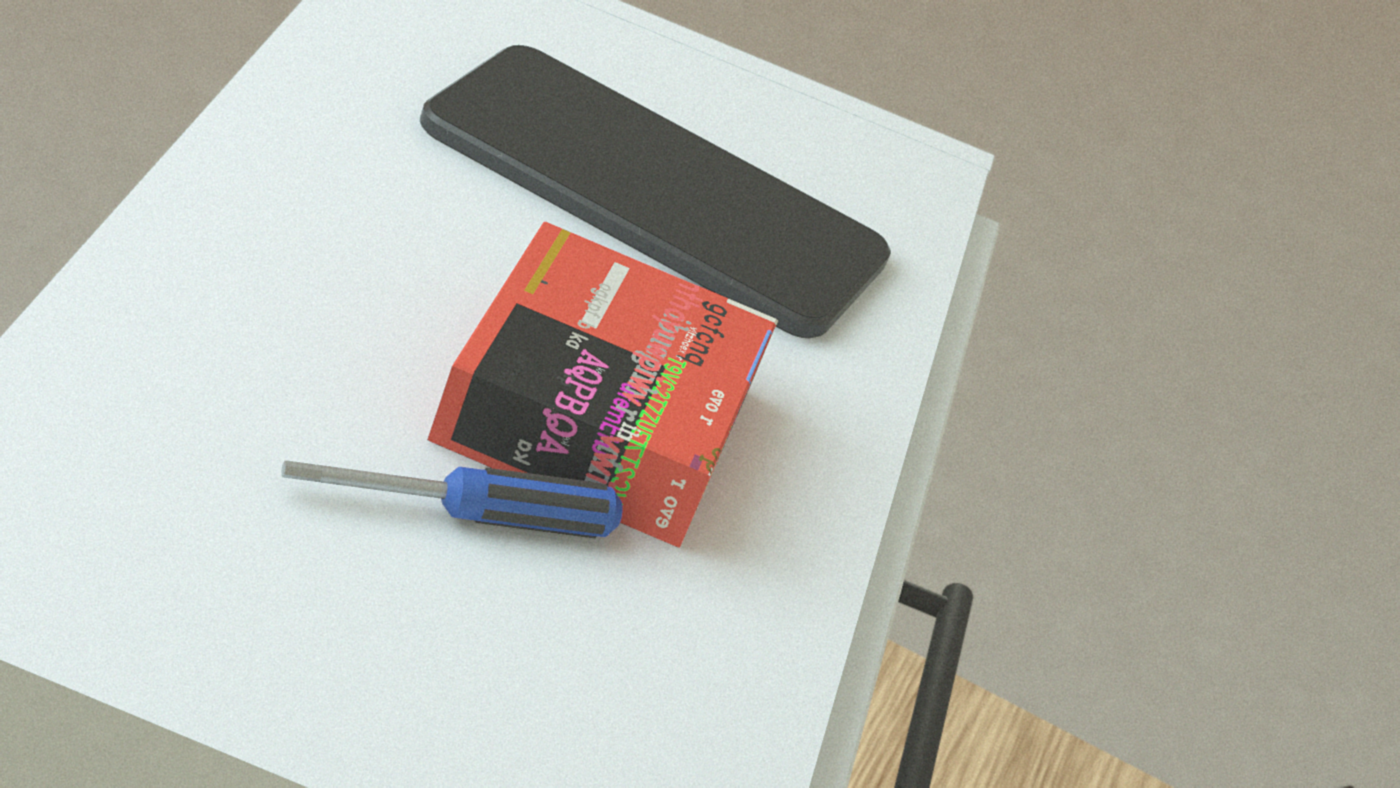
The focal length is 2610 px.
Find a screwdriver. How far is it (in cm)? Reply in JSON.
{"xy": [492, 496], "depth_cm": 70.1}
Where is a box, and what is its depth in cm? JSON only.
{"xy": [604, 378], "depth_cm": 73.2}
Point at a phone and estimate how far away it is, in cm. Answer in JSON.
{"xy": [658, 188], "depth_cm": 86.3}
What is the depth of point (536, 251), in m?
0.772
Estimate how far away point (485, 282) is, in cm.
80.2
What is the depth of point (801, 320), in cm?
82.9
